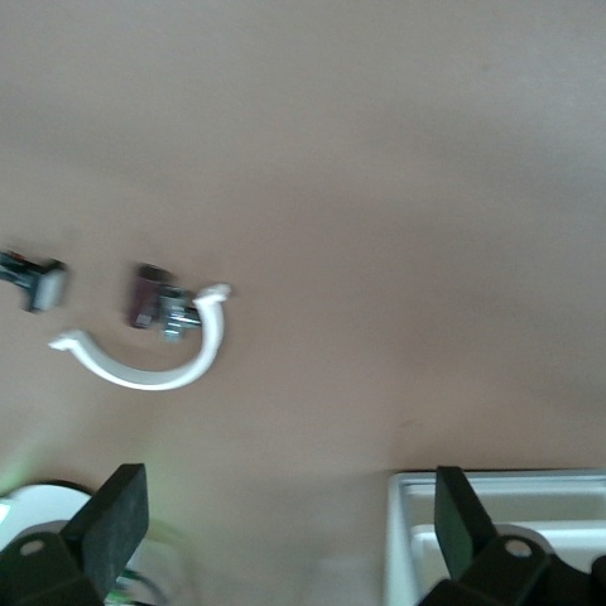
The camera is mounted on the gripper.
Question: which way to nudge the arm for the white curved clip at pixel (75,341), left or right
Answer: left

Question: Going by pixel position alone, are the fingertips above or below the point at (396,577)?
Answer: In the picture, the fingertips are above the point at (396,577).

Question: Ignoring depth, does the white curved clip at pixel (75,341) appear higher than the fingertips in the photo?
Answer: Yes.

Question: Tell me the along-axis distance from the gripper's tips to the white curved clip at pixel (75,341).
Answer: 35.1cm in the pointing direction.

